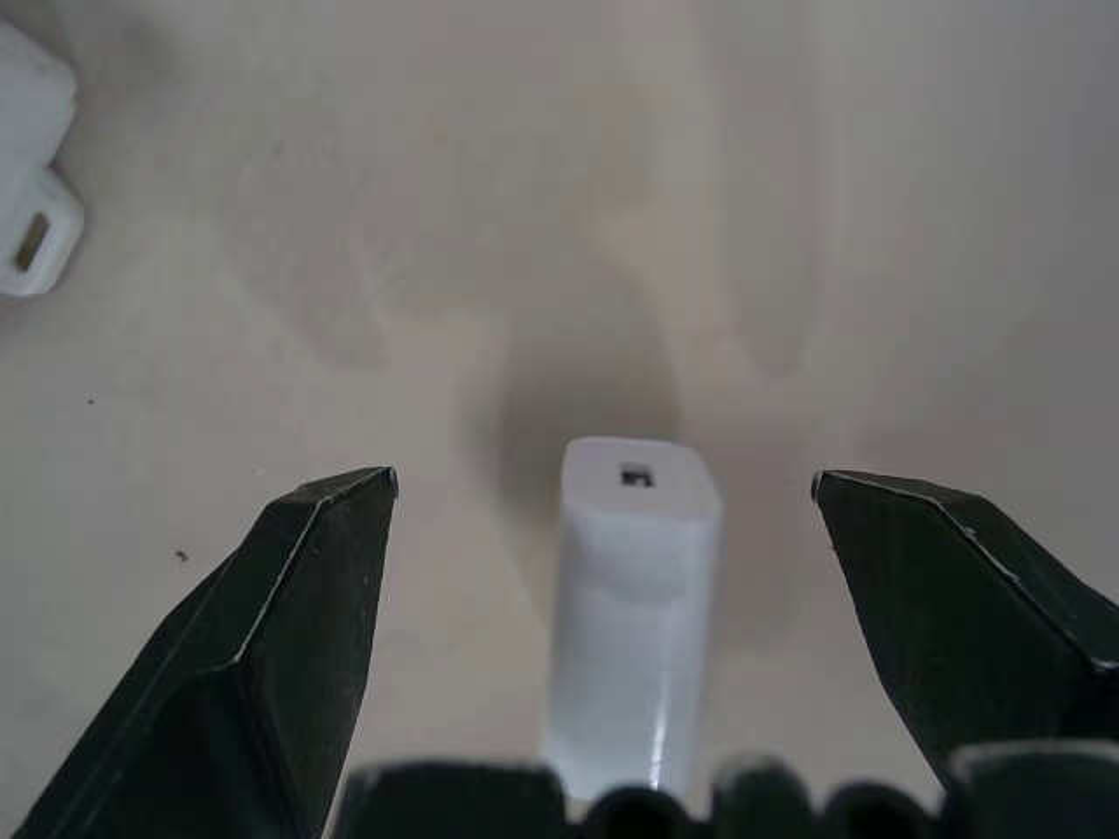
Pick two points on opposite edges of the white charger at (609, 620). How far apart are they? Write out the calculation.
Real span ≈ 2.3 cm
Opposite edges: (555, 617), (709, 626)
Apparent span = √((709 - 555)² + (626 - 617)²) = 154 px
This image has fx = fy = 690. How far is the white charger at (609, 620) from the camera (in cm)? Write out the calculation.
Distance = focal length × real span / apparent span = 690 × 2.3 / 154 = 10.3 cm
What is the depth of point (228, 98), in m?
0.116
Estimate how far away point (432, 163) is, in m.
0.118
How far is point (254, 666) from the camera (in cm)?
6.0
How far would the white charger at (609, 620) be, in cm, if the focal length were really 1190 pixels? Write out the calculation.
Distance = focal length × real span / apparent span = 1190 × 2.3 / 154 = 17.8 cm
